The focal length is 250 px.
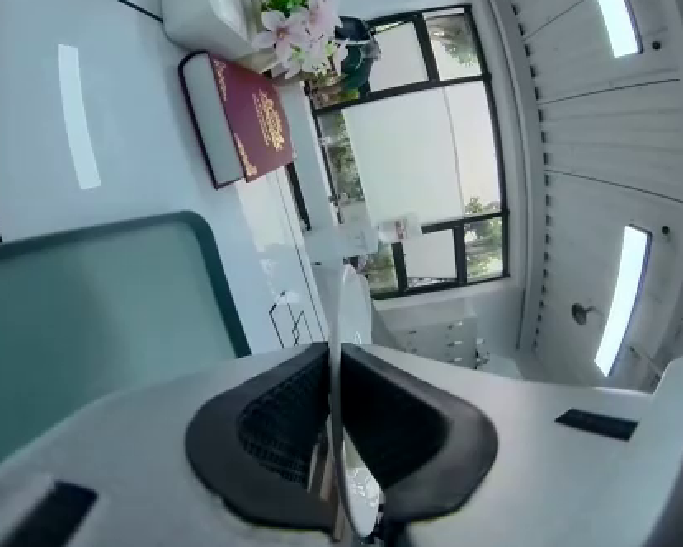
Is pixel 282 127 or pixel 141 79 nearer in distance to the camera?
pixel 141 79

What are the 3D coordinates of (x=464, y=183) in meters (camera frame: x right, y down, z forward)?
(1.539, -1.060, 2.762)

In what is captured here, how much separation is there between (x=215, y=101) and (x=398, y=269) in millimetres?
3325

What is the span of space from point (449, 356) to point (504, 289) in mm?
1131

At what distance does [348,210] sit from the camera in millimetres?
3075

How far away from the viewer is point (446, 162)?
2665 millimetres

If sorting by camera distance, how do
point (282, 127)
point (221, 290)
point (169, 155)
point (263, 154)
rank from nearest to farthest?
point (169, 155)
point (221, 290)
point (263, 154)
point (282, 127)

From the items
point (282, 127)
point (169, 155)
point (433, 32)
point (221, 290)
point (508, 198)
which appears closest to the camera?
point (169, 155)

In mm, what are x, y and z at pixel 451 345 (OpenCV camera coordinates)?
(1326, 908, 2950)

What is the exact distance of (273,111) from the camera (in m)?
0.338

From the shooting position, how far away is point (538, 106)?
1.893 meters

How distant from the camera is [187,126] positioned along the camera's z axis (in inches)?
8.35

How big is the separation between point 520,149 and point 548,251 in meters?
1.289

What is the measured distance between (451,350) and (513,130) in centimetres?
269.4

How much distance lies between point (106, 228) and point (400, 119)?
3.043 meters

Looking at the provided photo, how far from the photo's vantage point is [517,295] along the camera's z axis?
120.63 inches

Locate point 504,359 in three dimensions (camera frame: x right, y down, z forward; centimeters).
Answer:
(247.8, 142.2, 350.6)

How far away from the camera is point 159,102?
0.560 ft

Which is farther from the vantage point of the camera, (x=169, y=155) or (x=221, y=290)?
(x=221, y=290)

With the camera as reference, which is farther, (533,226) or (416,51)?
(533,226)

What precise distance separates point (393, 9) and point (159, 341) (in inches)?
133.27

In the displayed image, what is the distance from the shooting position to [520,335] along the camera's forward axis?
3244mm

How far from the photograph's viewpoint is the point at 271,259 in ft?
1.291
